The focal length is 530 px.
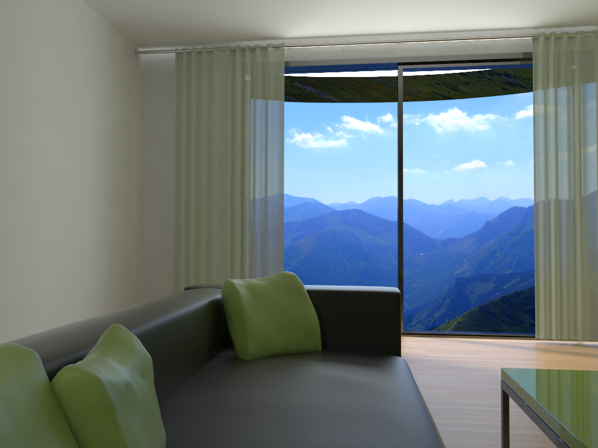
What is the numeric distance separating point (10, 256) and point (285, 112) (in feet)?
27.0

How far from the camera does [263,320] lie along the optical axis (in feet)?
7.02

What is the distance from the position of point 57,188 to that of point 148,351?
2.57 meters

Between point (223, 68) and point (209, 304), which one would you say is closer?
point (209, 304)

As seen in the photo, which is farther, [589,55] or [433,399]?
[589,55]

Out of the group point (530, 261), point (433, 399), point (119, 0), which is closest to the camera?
point (433, 399)

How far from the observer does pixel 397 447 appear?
4.10ft

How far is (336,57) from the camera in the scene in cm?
477

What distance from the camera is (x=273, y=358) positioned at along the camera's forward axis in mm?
2066

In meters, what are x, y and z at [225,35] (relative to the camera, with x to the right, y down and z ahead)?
(-0.65, -1.65, 4.61)

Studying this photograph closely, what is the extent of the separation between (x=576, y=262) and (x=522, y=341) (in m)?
0.80

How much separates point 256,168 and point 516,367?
261 cm

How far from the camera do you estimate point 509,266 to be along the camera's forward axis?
10.2 meters

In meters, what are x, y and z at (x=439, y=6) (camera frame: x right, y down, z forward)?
(1.07, -1.66, 4.03)

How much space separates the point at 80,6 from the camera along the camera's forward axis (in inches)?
154

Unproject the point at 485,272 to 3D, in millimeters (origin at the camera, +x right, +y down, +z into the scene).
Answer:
(3667, 962, 10351)

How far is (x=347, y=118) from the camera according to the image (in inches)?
429

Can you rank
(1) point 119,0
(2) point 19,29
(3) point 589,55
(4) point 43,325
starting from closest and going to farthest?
(2) point 19,29
(4) point 43,325
(1) point 119,0
(3) point 589,55

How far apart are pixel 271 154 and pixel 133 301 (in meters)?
1.85

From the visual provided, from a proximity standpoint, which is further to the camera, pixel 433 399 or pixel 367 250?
pixel 367 250

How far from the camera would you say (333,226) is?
10851mm

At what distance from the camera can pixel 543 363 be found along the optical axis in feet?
11.9

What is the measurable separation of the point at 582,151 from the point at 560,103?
17.5 inches
